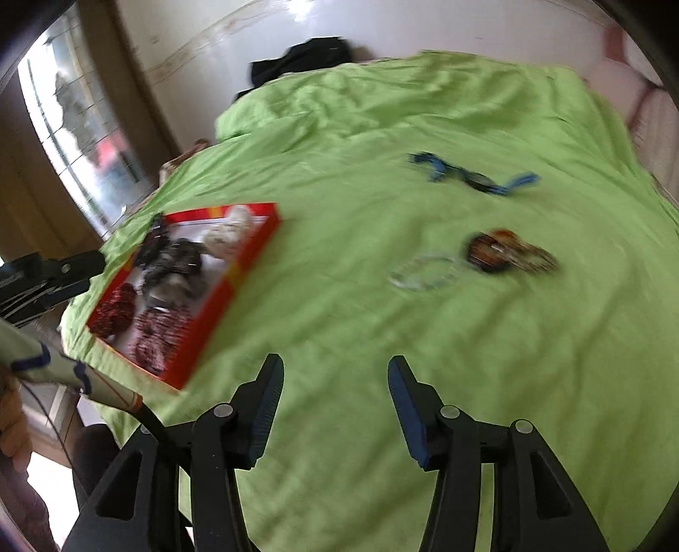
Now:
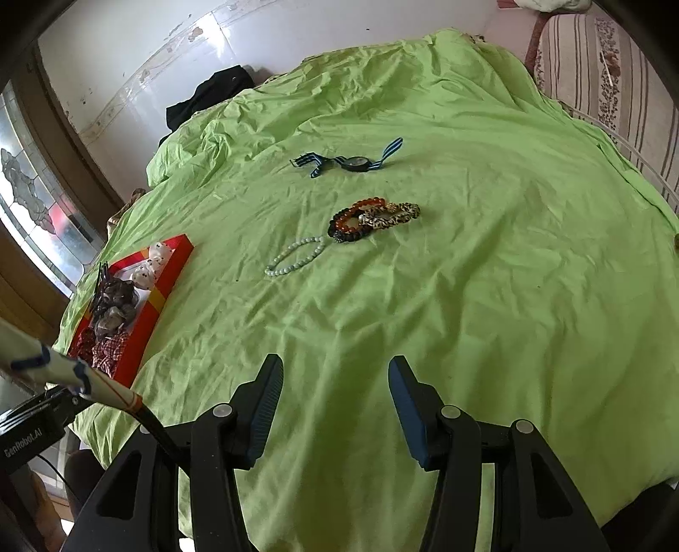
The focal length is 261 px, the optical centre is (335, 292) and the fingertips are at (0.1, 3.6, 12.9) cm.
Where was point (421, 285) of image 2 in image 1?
[555, 343]
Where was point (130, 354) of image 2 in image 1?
[194, 341]
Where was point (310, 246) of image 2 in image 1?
[443, 264]
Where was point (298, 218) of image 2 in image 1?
[422, 225]
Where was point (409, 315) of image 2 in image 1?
[552, 376]
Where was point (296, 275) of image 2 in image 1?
[433, 296]
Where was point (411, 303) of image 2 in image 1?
[552, 362]
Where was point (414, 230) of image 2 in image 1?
[544, 278]
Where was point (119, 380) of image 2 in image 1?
[169, 373]
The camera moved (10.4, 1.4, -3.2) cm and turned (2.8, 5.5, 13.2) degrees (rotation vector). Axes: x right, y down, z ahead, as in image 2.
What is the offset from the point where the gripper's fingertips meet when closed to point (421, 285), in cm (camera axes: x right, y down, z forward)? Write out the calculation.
In image 1: (555, 343)
Lens distortion: too large to triangulate
Depth ~ 20.1 cm
Right of the camera ~ 6.9 cm
Down from the camera ~ -0.6 cm
Offset = (right, down, depth) - fingertips = (6.9, -0.6, 20.1) - (0.1, 3.6, 12.9) = (6.8, -4.2, 7.2) cm
Would the fingertips close on that exact spot? no
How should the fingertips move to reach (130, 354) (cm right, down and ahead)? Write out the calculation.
In image 1: (194, 341)
Lens distortion: too large to triangulate
Depth ~ 23.5 cm
Right of the camera ~ -24.5 cm
Down from the camera ~ 7.4 cm
Offset = (right, down, depth) - fingertips = (-24.5, 7.4, 23.5) - (0.1, 3.6, 12.9) = (-24.6, 3.8, 10.6) cm
Would the fingertips close on that exact spot? no
